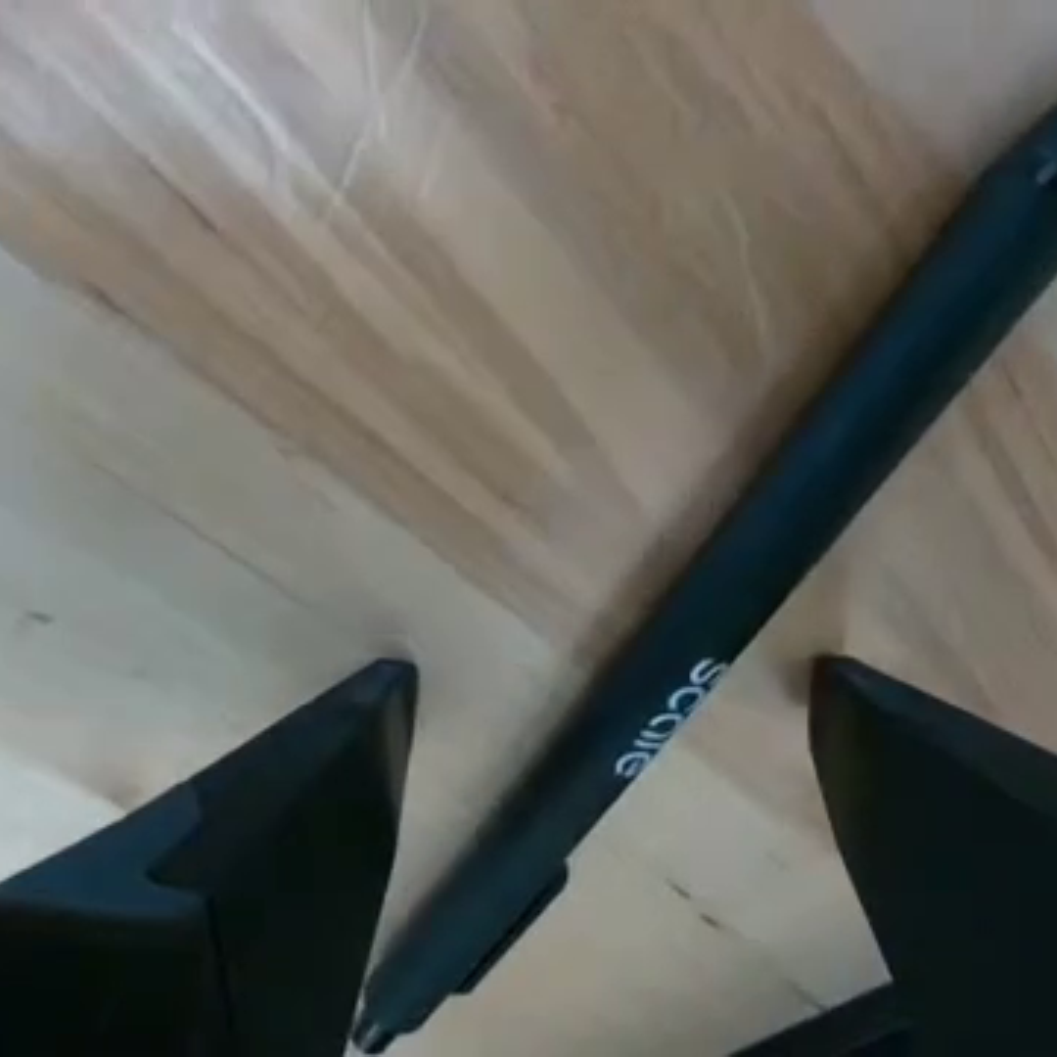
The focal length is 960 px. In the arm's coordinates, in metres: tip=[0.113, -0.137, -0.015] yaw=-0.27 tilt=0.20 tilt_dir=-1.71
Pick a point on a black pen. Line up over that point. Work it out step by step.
Black pen: at (826, 468)
Spot straight below the gripper: (599, 705)
Error right in the image ≈ 0.019 m
Error up in the image ≈ 0.033 m
Image right, in the arm's axes = (cos(yaw), sin(yaw)) = (cos(-0.27), sin(-0.27)) = (0.964, -0.267)
Image up, in the arm's axes = (-sin(yaw), cos(yaw)) = (0.267, 0.964)
Move = error right * image right + error up * image up = 0.019 * (0.964, -0.267) + 0.033 * (0.267, 0.964) = (0.027, 0.027) m
Goal = tip + move = (0.113, -0.137) + (0.027, 0.027) = (0.140, -0.110) m
Distance to move = sqrt(0.027^2 + 0.027^2) = 0.038 m
Already lined up (within 0.02 m)? 0.038 >= 0.02, so no
